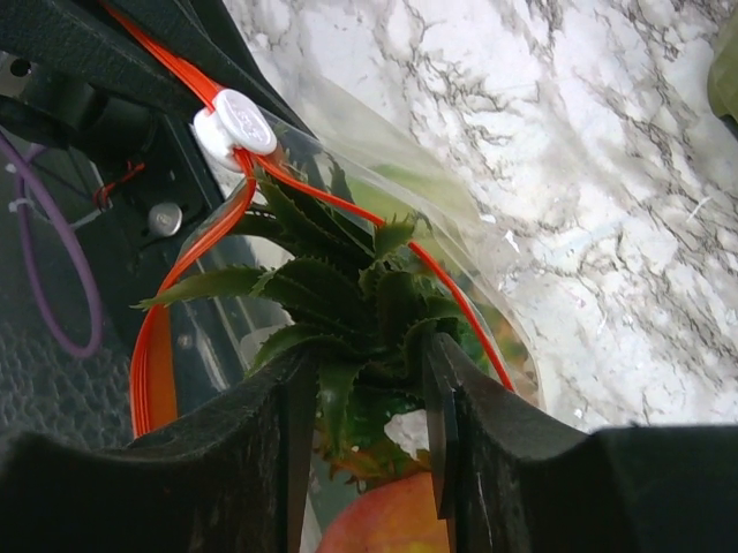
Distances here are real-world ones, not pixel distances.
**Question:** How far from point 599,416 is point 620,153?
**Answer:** 19.1 cm.

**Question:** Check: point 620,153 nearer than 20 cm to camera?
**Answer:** Nope.

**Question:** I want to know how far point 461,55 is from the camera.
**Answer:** 39.4 cm.

